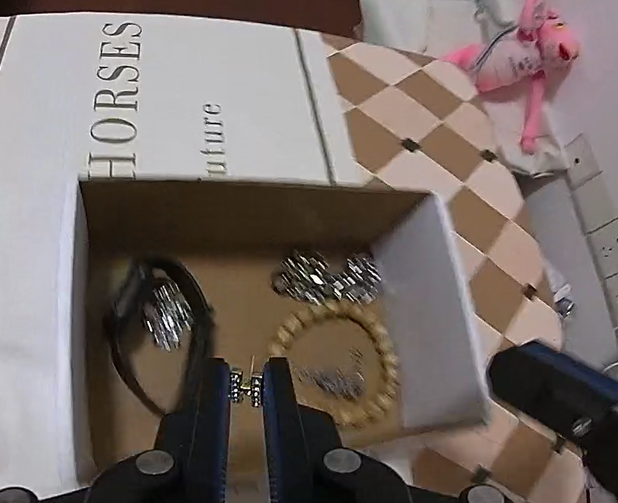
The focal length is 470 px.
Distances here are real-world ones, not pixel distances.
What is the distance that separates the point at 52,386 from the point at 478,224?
0.30 meters

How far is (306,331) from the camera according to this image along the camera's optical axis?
0.827 feet

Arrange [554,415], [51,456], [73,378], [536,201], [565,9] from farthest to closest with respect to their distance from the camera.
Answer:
1. [536,201]
2. [565,9]
3. [51,456]
4. [73,378]
5. [554,415]

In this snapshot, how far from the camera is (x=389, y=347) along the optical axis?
0.26 metres

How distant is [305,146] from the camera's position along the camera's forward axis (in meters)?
0.30

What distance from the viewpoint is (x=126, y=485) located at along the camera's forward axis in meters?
0.06

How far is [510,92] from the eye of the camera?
32.40 inches

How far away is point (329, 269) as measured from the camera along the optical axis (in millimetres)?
269

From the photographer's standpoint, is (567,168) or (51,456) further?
(567,168)

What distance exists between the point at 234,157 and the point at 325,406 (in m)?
0.16

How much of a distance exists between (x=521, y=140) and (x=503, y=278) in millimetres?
598

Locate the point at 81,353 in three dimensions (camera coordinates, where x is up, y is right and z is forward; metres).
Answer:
(-0.044, -0.095, 0.177)

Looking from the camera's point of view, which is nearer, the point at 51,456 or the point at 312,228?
the point at 51,456

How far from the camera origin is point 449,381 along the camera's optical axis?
22.0 cm

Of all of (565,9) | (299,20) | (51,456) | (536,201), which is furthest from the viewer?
(299,20)

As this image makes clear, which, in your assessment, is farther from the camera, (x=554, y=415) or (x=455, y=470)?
(x=455, y=470)

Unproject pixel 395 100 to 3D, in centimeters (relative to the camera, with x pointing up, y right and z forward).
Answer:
(12.1, 7.3, 36.0)

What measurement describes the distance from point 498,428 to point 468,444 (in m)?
0.03

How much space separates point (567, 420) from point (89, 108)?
0.29 m

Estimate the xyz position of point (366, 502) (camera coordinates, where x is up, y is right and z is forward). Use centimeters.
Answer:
(-4.0, 1.0, 6.6)

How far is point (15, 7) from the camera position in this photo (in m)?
0.78

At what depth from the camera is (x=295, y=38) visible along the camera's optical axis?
0.35m

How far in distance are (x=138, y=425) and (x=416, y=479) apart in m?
0.16
